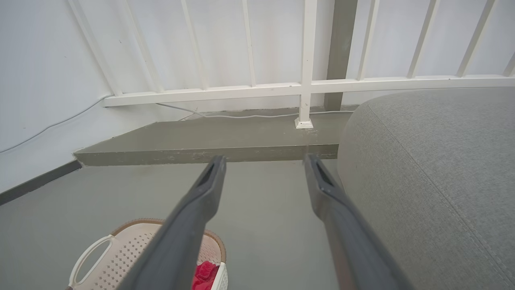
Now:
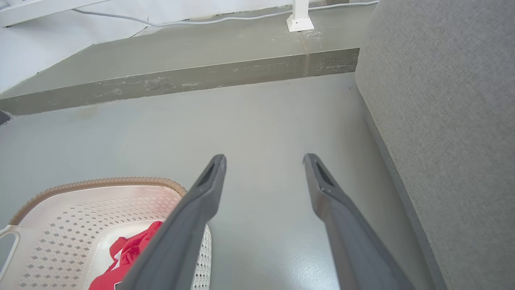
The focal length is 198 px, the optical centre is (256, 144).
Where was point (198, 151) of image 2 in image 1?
[226, 206]
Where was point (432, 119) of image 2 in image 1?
[365, 193]
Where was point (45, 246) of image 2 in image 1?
[120, 255]
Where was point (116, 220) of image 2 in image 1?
hidden
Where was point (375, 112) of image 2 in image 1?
[346, 188]
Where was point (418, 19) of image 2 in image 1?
[358, 141]
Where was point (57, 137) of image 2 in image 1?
[119, 186]
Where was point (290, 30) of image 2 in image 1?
[297, 127]
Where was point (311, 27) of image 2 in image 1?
[311, 126]
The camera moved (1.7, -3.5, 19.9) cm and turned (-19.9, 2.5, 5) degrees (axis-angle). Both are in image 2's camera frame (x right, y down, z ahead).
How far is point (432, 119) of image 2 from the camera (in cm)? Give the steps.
In image 1: (365, 193)
Lens distortion: small
Corrected for the turn = (365, 193) rotated by (19.9, -2.5, -5) degrees = (353, 114)
Shift in x = 353 - 432 = -79 px
Pixels from centre = 353 - 256 = 97 px
Depth = (focal length * move right - pixels from centre * move ahead) / shift = (198 * 1.7 - 97 * 19.9) / (-79) = (336.6 - 1930.3) / (-79) = -1593.7 / (-79) = 20.2 cm
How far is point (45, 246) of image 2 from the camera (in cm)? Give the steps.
In image 1: (120, 255)
Lens distortion: too large to triangulate
Depth: about 28.2 cm
